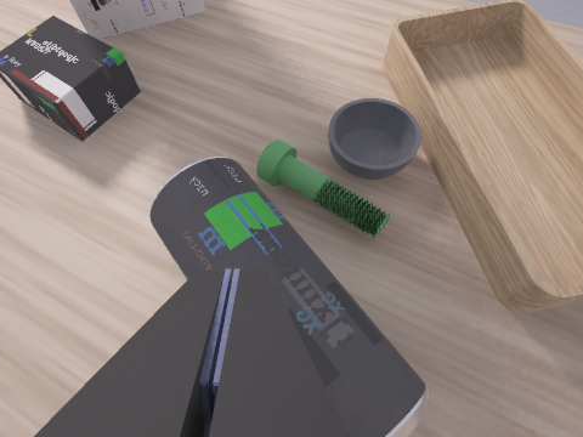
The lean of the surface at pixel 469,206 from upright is 0°.
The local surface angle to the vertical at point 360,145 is 90°.
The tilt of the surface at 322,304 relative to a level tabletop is 23°.
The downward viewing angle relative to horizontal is 63°.
